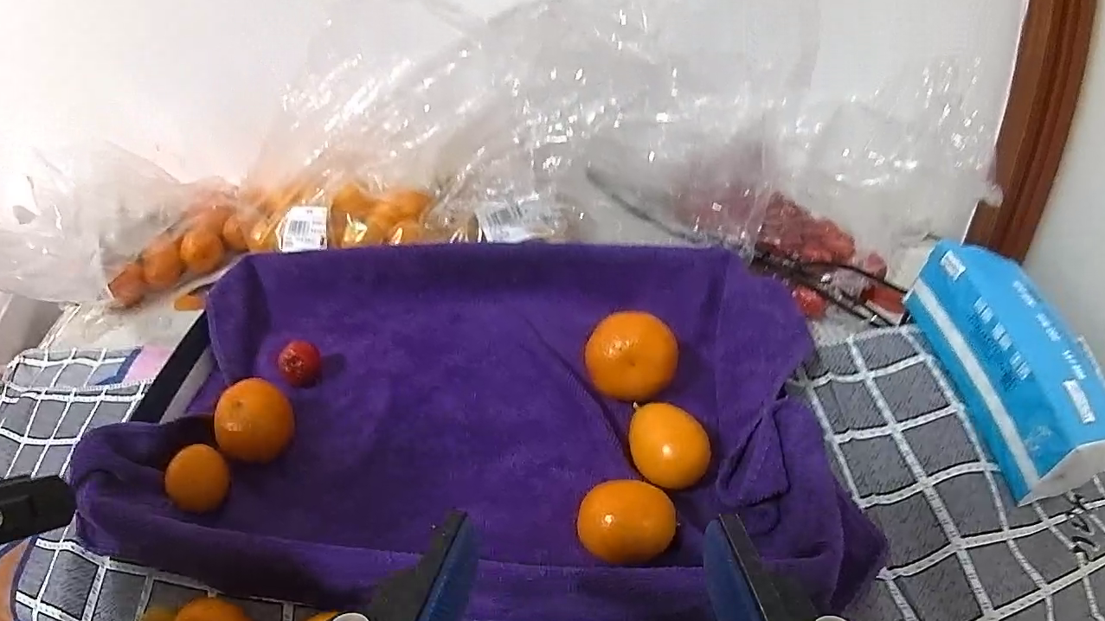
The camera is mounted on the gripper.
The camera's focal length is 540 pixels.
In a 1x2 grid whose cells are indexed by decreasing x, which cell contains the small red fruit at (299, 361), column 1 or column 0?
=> column 1
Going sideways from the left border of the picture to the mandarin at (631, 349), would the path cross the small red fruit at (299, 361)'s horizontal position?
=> yes
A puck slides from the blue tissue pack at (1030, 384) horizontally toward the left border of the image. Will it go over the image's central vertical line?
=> yes
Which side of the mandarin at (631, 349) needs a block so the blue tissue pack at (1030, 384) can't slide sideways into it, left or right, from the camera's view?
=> right
